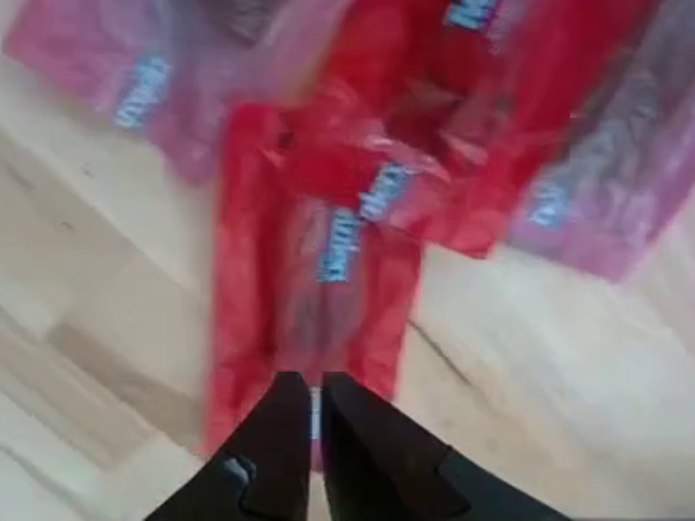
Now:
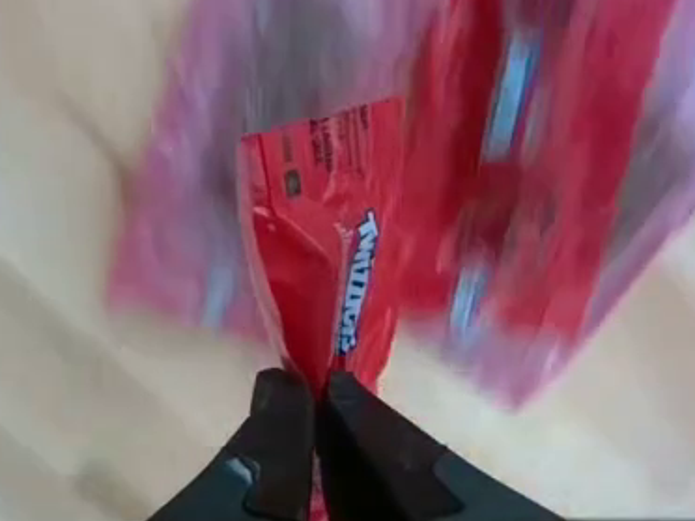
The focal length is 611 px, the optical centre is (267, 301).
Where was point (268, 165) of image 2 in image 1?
moved
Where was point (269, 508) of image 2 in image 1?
on the gripper
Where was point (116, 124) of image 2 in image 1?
out of view
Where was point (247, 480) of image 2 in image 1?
on the gripper
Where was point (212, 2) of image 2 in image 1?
out of view
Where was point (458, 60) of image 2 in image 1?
out of view
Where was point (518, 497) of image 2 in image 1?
on the gripper
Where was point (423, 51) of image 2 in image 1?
out of view
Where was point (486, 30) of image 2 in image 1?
out of view
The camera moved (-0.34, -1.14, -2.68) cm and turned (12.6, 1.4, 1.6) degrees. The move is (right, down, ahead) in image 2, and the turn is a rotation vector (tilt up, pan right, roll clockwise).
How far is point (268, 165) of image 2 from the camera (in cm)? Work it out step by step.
In image 1: it moved, so can't triangulate
Depth ≈ 10.3 cm
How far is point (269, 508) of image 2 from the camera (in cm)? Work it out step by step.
In image 1: it moves with the camera, so can't triangulate
Depth ≈ 6.1 cm
